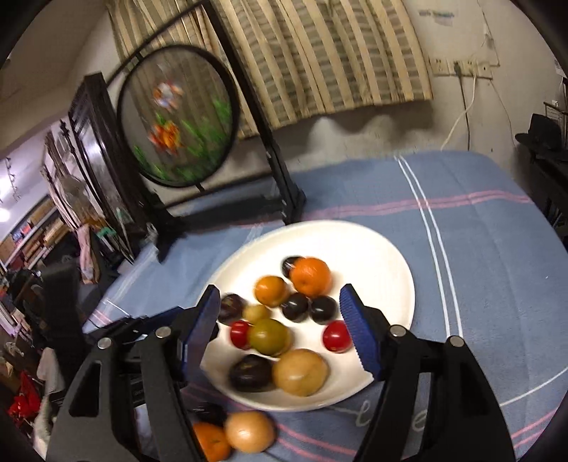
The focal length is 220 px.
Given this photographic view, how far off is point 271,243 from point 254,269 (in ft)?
0.155

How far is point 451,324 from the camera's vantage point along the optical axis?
0.479ft

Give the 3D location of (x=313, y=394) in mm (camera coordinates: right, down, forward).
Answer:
(27, 135, 144)

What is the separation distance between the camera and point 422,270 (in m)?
0.208

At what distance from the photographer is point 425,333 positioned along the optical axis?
6.15 inches

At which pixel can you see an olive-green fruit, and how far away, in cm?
(269, 336), 18.9 cm

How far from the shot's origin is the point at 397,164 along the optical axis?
39.8 centimetres

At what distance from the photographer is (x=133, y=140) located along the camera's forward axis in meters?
0.367

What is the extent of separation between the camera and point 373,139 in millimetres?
846

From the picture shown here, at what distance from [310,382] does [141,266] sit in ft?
1.669

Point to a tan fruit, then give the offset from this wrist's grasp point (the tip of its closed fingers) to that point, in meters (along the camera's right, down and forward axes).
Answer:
(300, 371), offset (0.014, 0.076, 0.022)

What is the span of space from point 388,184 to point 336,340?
0.984 feet

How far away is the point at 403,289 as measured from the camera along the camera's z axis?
18.6cm

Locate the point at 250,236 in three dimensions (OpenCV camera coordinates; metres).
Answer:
(-0.059, 0.008, 0.418)

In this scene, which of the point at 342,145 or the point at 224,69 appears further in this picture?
the point at 342,145

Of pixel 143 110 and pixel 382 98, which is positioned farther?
pixel 382 98

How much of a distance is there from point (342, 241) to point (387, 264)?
76 millimetres

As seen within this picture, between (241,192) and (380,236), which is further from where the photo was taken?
(241,192)

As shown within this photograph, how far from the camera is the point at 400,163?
395mm
